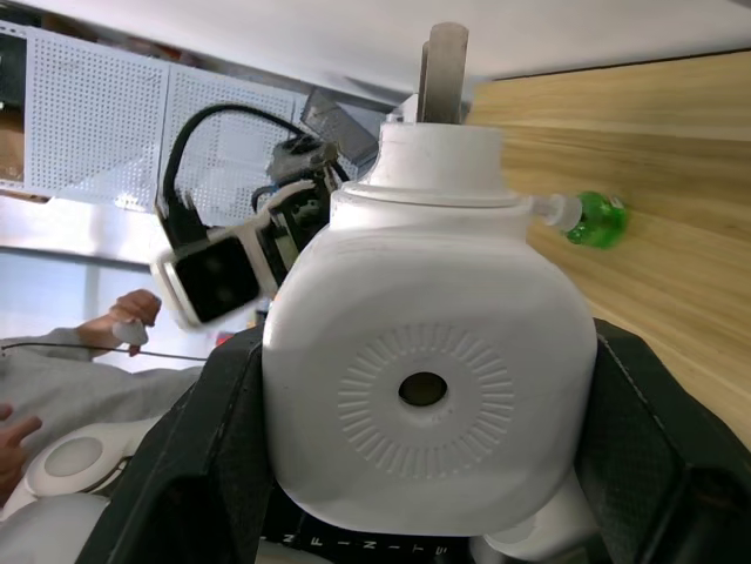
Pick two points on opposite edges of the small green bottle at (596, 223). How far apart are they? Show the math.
True size: about 4.2 cm
Opposite edges: (591, 246), (603, 195)
Apparent size = sqrt((603 - 591)^2 + (246 - 195)^2) = 52 px
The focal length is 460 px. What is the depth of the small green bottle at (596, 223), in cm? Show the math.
Depth = focal length * true size / apparent size = 460 * 4.2 / 52 = 37.2 cm
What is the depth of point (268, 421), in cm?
7.9
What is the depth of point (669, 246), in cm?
32.9
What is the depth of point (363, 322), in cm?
7.2
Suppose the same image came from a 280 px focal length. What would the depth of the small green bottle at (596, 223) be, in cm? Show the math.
Depth = focal length * true size / apparent size = 280 * 4.2 / 52 = 22.6 cm
